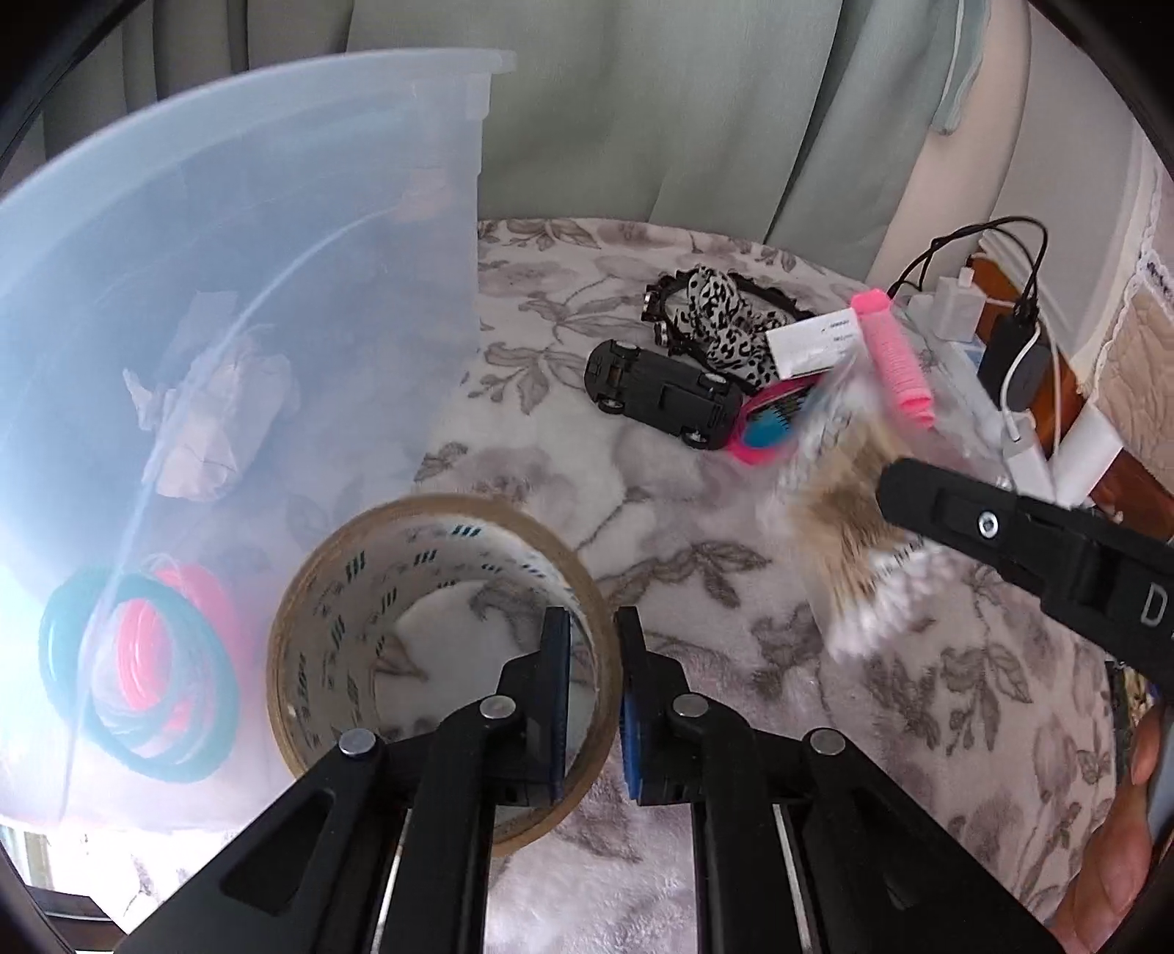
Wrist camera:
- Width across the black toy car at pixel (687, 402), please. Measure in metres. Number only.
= 0.032
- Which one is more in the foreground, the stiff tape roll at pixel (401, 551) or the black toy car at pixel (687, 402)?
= stiff tape roll
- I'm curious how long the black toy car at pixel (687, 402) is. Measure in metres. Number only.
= 0.074
